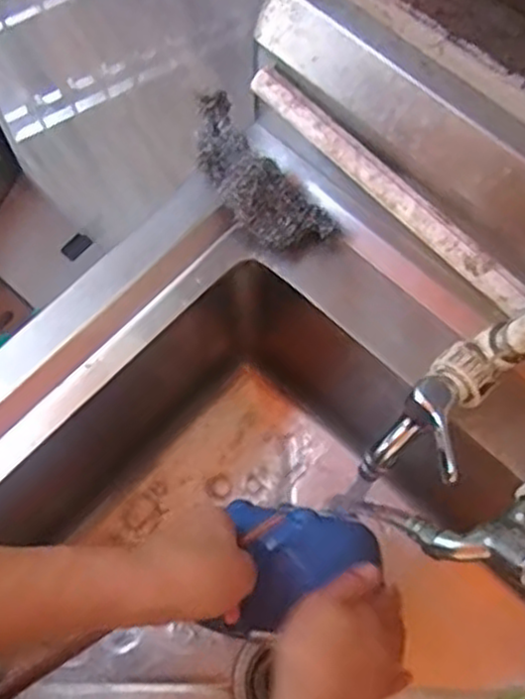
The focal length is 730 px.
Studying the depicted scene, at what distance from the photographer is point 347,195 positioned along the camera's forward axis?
1.893 feet

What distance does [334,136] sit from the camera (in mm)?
493

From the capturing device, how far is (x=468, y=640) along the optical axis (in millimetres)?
682

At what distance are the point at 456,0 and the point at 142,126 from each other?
3.600ft

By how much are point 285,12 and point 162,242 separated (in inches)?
7.14

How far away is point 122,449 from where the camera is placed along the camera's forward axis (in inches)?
27.23

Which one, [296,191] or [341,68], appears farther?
[296,191]

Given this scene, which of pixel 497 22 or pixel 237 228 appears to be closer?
pixel 497 22

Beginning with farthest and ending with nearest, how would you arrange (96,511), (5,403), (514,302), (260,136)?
(96,511)
(260,136)
(5,403)
(514,302)

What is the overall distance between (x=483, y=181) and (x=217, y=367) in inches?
13.85

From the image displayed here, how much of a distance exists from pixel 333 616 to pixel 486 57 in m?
0.375

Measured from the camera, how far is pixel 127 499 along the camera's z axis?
0.703 metres

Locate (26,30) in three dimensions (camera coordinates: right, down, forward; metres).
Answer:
(-0.394, -0.533, 1.221)

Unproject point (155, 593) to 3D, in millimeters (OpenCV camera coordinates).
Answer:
(-60, 137, 406)

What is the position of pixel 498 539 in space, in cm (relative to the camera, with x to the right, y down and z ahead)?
(14.1, 11.4, 44.4)

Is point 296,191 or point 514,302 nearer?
point 514,302

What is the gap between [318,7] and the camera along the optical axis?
0.475 m

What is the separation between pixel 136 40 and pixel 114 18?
0.067m

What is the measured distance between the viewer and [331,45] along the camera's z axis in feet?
1.562

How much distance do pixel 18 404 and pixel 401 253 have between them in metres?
0.305

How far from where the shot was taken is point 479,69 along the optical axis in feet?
1.599

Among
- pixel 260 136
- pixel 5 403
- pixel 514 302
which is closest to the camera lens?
pixel 514 302

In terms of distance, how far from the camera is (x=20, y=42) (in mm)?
1234
